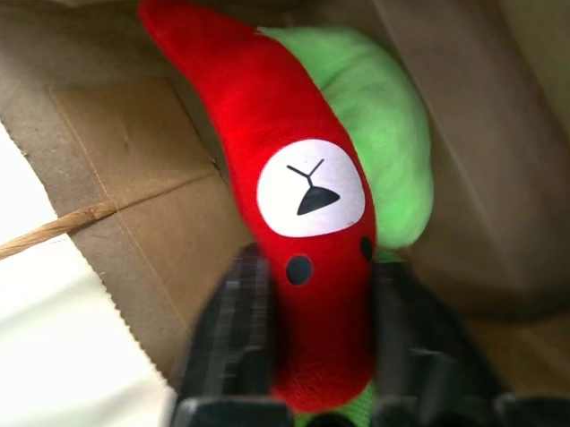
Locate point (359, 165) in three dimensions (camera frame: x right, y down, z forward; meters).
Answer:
(0.018, -0.012, 0.087)

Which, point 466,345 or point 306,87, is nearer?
point 466,345

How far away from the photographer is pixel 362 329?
8.0cm

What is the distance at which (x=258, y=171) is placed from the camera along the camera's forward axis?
0.272 ft

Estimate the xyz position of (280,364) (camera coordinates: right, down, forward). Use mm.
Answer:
(-1, 33, 78)

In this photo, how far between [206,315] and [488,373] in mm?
53

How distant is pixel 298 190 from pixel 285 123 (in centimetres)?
1.8

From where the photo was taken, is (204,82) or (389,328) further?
(204,82)

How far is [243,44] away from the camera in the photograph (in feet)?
0.321

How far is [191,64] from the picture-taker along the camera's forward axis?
0.333 ft

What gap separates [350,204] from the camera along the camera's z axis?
3.14 inches

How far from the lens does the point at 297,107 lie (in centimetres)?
8.7

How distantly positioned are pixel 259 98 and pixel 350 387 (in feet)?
0.234

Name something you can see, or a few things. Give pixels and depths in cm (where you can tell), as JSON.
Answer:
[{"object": "bright green plush toy", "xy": [384, 132]}, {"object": "red chili pepper toy", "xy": [305, 222], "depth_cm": 7.8}]

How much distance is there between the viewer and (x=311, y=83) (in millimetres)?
97

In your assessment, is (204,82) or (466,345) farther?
(204,82)

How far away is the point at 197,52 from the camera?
0.330 ft
